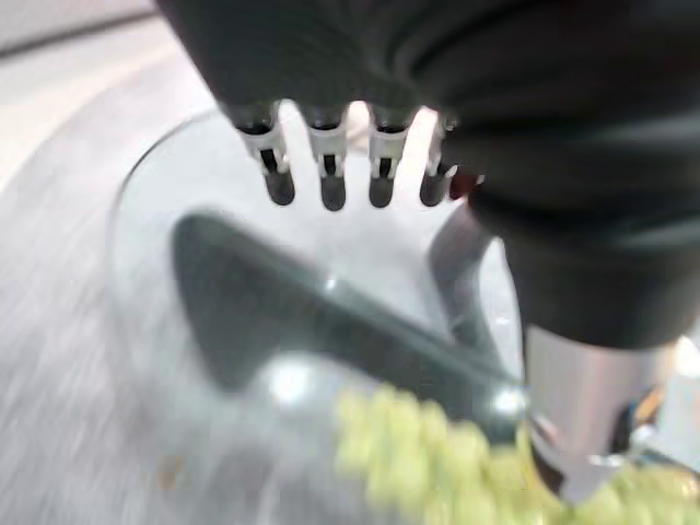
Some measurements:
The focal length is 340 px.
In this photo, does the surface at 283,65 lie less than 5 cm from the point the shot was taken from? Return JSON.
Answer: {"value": false}
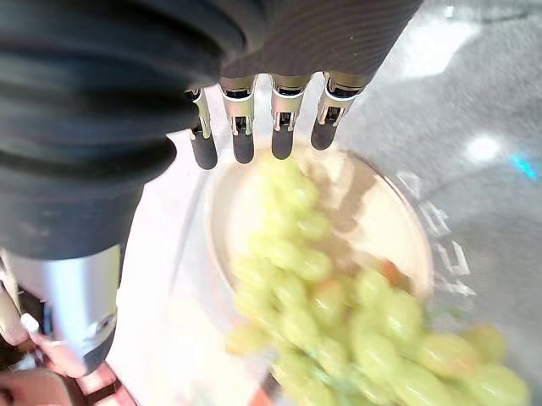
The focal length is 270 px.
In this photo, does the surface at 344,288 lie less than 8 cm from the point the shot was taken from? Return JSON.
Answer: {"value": false}
